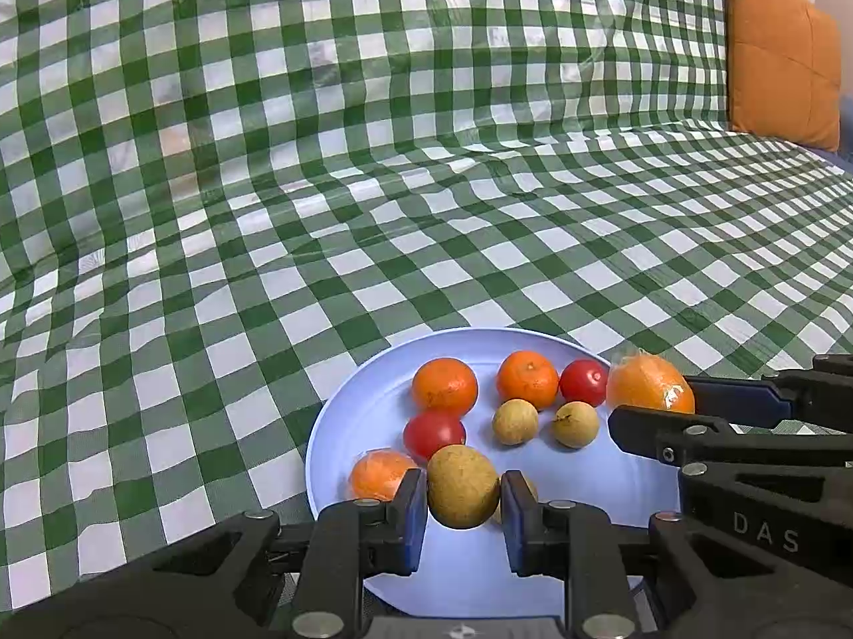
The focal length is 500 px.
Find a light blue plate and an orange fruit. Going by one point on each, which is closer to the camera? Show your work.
Light blue plate: at (463, 576), depth ~ 22.0 cm
Orange fruit: at (525, 375), depth ~ 29.0 cm
Depths: 22.0 < 29.0
Closer to the camera: light blue plate
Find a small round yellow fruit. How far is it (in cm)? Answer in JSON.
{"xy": [463, 480], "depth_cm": 14.2}
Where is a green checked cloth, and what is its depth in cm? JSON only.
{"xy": [241, 160], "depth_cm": 48.2}
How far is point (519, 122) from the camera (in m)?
0.644
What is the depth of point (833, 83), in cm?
86.3
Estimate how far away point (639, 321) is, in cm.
38.1
